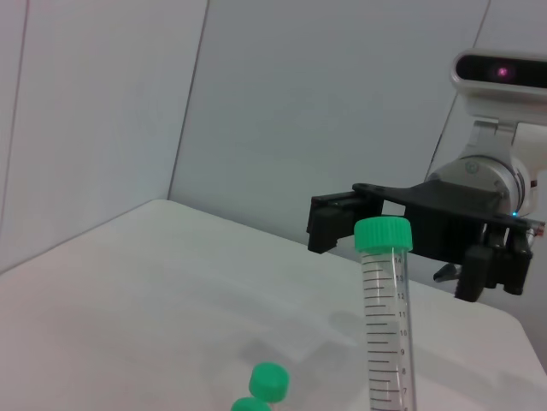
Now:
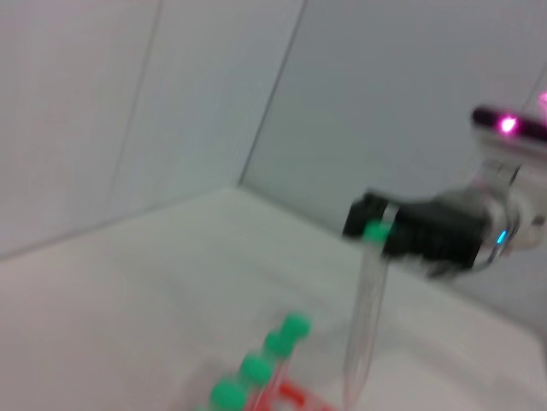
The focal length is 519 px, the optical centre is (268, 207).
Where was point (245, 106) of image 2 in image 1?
[161, 106]
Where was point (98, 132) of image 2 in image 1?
out of view
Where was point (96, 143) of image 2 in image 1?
out of view
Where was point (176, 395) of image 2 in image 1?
out of view
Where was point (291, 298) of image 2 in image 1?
[251, 327]
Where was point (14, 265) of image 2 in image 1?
out of view
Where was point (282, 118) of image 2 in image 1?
[206, 117]
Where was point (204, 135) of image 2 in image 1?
[115, 145]
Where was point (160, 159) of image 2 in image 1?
[60, 180]
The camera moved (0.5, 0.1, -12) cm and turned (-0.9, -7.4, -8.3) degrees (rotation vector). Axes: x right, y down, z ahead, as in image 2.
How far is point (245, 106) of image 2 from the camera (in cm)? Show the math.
Same point in image 1: (161, 106)
Lens distortion: small
Corrected for the turn = (161, 106) rotated by (0.9, 7.4, 8.3) degrees = (245, 90)
Shift in y = 90 − 106 = -16 px
Pixels from centre = 90 − 207 = -117 px
Depth = (focal length × move down − pixels from centre × move ahead) ÷ shift = (519 × 0.1 − (-117) × (-12)) ÷ (-16) = (51.9 − 1404) ÷ (-16) = -1352.1 ÷ (-16) = 84.5 cm
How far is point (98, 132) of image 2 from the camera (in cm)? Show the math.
Same point in image 1: out of view, so can't triangulate
Estimated depth ≈ 54.4 cm
